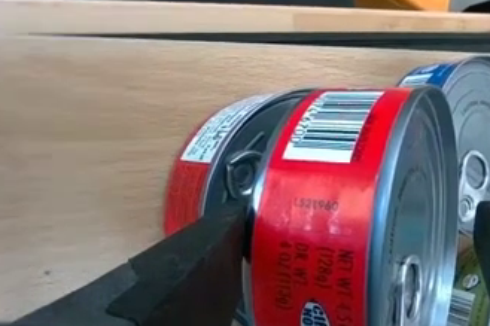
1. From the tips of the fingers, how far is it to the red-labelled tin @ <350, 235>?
1.6cm
